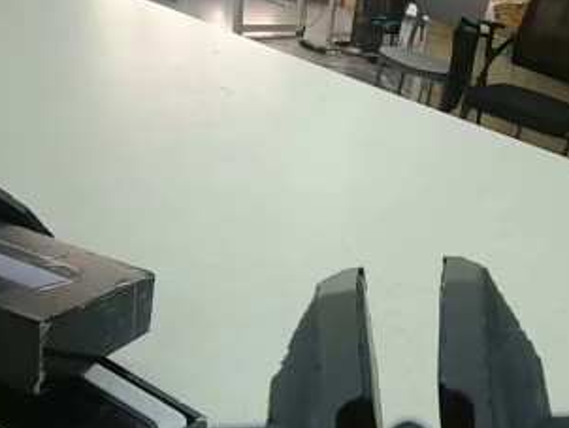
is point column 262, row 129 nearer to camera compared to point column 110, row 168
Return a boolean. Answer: false
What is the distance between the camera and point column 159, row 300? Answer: about 287 millimeters
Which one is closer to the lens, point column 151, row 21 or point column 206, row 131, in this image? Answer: point column 206, row 131
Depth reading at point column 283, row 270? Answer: about 320 millimeters
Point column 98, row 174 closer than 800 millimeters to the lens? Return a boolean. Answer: true
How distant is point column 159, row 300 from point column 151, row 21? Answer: about 627 millimeters
